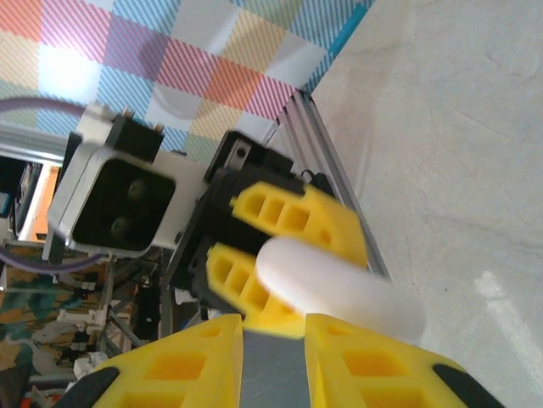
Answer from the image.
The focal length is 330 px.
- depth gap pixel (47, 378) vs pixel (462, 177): 2855 mm
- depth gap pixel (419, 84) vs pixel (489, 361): 114 mm
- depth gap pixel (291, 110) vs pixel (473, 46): 310 mm
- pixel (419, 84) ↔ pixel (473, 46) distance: 65 mm
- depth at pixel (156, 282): 3607 mm
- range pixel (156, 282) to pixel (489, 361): 3675 mm
